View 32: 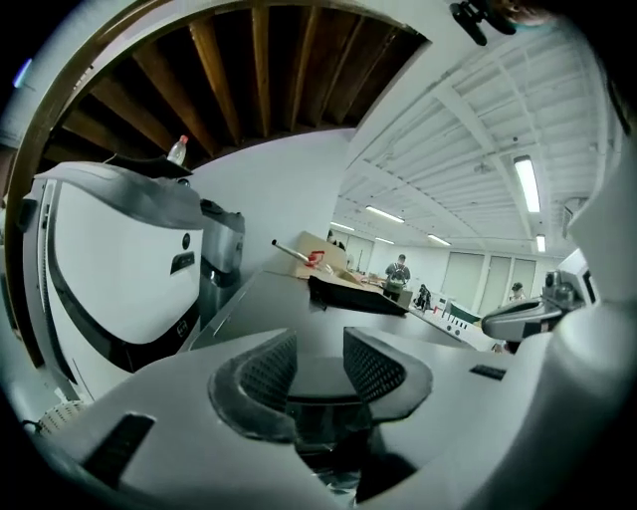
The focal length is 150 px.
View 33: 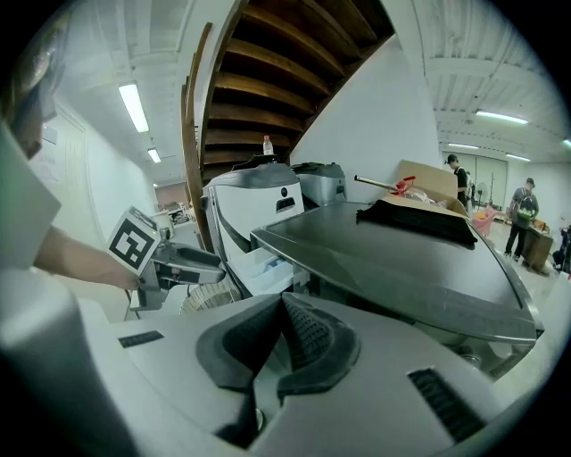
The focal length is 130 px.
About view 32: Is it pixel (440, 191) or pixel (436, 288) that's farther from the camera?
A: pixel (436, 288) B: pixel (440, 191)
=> A
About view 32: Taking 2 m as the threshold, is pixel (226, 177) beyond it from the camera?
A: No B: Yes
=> A
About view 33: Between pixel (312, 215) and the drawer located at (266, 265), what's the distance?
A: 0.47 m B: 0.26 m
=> B
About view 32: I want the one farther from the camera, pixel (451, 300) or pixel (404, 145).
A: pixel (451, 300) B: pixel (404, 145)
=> A
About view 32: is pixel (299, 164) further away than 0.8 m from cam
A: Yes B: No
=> A
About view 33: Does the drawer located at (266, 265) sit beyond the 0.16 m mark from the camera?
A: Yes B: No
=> A
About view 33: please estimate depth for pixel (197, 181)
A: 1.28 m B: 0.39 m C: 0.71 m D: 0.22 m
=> A
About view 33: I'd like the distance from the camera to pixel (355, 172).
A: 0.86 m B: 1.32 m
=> B
